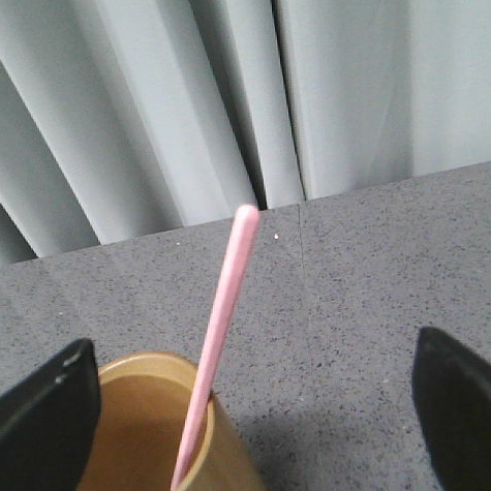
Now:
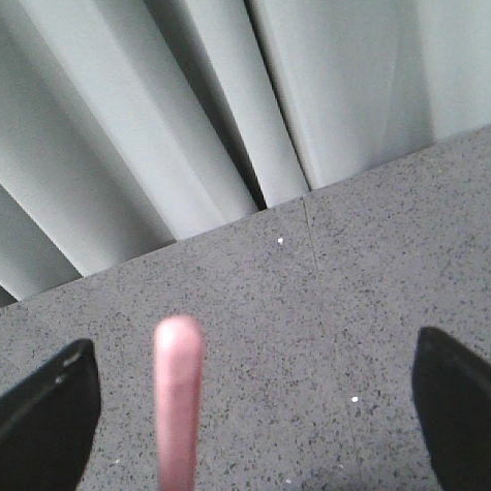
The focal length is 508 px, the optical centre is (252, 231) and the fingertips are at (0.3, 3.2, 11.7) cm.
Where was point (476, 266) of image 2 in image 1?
[425, 271]
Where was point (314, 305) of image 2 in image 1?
[296, 286]
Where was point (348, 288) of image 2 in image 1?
[325, 277]
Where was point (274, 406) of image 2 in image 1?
[255, 354]
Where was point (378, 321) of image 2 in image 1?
[345, 303]
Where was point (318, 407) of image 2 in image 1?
[290, 358]
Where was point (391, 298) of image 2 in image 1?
[357, 287]
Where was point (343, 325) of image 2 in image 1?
[317, 302]
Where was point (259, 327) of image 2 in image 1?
[250, 297]
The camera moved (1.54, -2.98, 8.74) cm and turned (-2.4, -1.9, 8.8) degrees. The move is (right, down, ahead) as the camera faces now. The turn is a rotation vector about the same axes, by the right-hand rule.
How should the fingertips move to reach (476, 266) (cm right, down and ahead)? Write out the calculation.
Match in image 1: (425, 271)
Lens distortion: small
Without the rotation = (425, 271) rotated by (2.4, 1.9, -8.8) degrees = (446, 222)
Disparity in y = 222 - 266 = -44 px
Pixels from centre = 222 - 231 = -9 px
Depth = (focal length * move down - pixels from centre * move ahead) / disparity = (508 * (-2.98) - (-9) * 8.74) / (-44) = (-1513.84 - (-78.66)) / (-44) = -1435.18 / (-44) = 32.6 cm
Right of the camera = (x - centre x) * depth / focal length = (476 - 252) * 32.6 / 508 = 14.4 cm
Down from the camera = (y - centre y) * depth / focal length = (266 - 231) * 32.6 / 508 = 2.2 cm
From the fingertips = (right, down, depth) - fingertips = (14.4, 2.2, 32.6) - (0.3, 3.2, 11.7) = (14.1, -1.0, 20.9) cm
Between the fingers? no
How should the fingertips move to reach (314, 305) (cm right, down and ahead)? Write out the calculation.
Match in image 1: (296, 286)
Lens distortion: small
Without the rotation = (296, 286) rotated by (2.4, 1.9, -8.8) degrees = (319, 256)
Disparity in y = 256 - 305 = -49 px
Pixels from centre = 256 - 231 = 25 px
Depth = (focal length * move down - pixels from centre * move ahead) / disparity = (508 * (-2.98) - 25 * 8.74) / (-49) = (-1513.84 - 218.5) / (-49) = -1732.34 / (-49) = 35.4 cm
Right of the camera = (x - centre x) * depth / focal length = (314 - 252) * 35.4 / 508 = 4.3 cm
Down from the camera = (y - centre y) * depth / focal length = (305 - 231) * 35.4 / 508 = 5.2 cm
From the fingertips = (right, down, depth) - fingertips = (4.3, 5.2, 35.4) - (0.3, 3.2, 11.7) = (4.0, 2.0, 23.7) cm
Between the fingers? no
